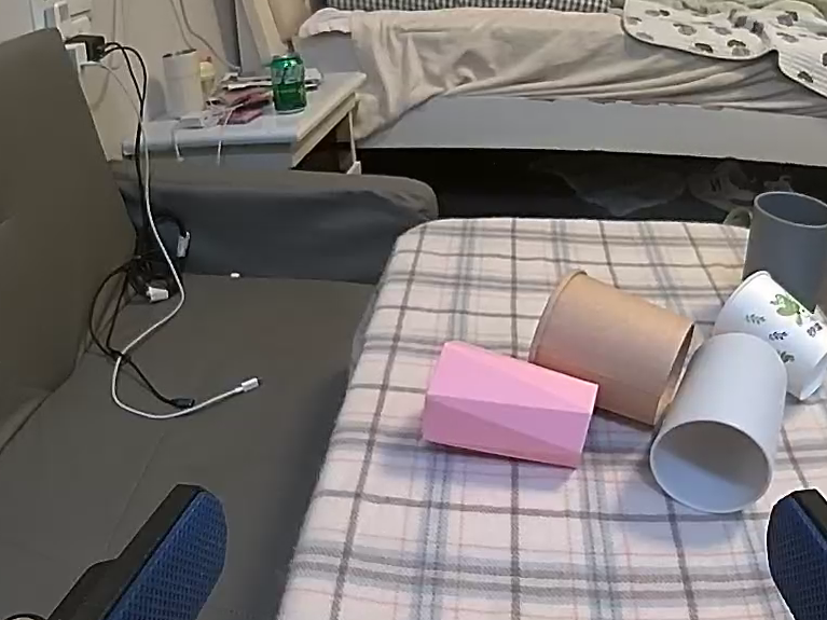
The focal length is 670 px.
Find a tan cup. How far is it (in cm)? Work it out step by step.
Pixel: (600, 332)
Edge pixels: (595, 383), (634, 295)
Span in the image = √((634 - 595)² + (383 - 295)²) = 96 px
Physical span ≈ 6.2 cm
Depth = focal length · physical span / span in the image = 670 · 6.2 / 96 = 43.3 cm
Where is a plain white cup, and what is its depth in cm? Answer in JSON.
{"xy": [713, 444], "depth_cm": 38.9}
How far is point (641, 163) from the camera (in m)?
2.03
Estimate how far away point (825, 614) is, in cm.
8.4
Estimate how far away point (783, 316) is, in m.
0.44
